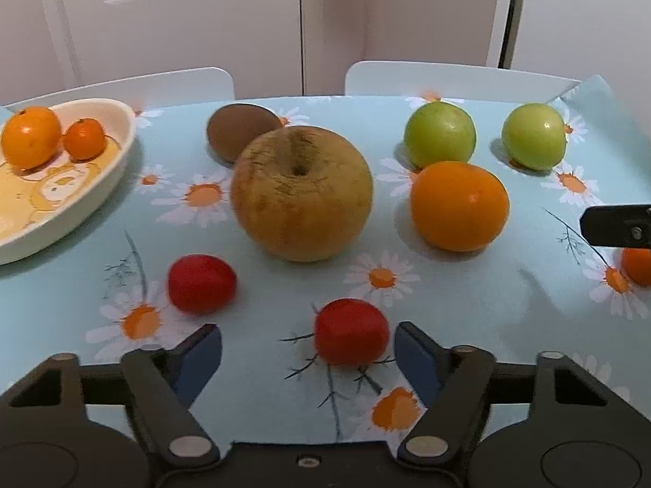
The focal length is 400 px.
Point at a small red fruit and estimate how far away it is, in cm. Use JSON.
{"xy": [351, 332], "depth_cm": 16.2}
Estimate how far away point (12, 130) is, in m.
0.258
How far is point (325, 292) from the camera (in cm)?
20.7
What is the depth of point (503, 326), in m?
0.188
